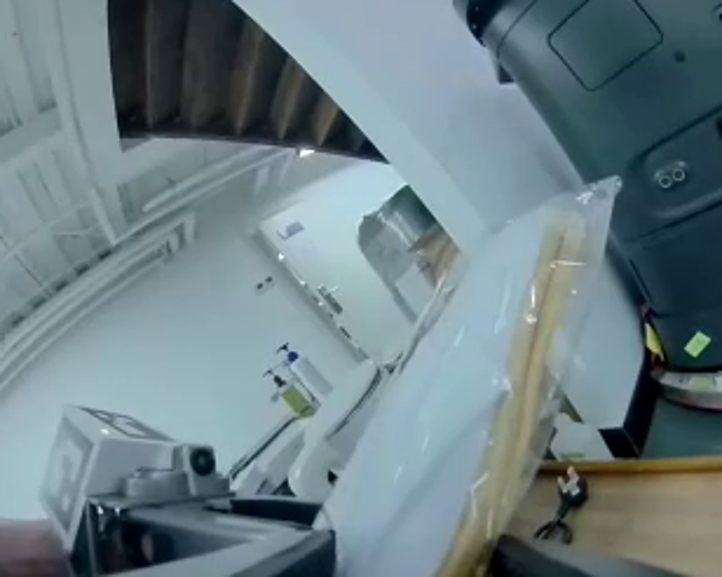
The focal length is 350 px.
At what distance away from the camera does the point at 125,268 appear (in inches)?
111.83

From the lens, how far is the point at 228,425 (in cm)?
287.9

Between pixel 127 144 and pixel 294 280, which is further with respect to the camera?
pixel 294 280

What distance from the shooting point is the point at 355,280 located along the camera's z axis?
3727 mm

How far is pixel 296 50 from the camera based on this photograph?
0.730 metres

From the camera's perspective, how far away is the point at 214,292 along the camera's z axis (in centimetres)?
329.1

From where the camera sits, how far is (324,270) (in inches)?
145.47

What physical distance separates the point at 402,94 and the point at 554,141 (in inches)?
20.17

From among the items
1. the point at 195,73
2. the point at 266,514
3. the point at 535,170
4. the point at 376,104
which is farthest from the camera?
the point at 195,73

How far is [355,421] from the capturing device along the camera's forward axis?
1.169 ft

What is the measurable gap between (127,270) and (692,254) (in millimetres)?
3636

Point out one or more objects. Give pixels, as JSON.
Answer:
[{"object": "slippers", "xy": [472, 453]}]

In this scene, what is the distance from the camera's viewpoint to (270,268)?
11.644 feet

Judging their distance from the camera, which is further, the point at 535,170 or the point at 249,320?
the point at 249,320

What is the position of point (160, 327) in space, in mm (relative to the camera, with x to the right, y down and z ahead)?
(-1775, 281, 3018)

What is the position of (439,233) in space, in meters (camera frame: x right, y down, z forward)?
(0.296, -0.218, 1.366)

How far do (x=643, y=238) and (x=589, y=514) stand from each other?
0.525 meters

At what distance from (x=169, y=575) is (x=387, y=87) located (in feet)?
2.568
